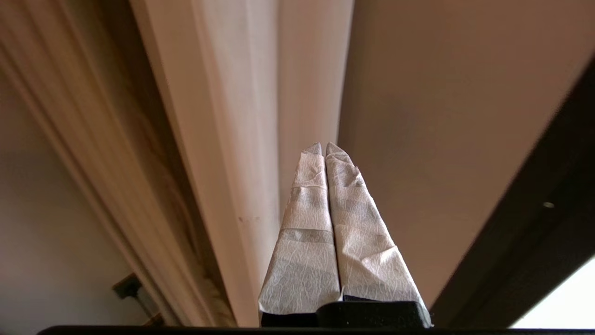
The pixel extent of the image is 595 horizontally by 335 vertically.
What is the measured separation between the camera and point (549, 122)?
31.7cm
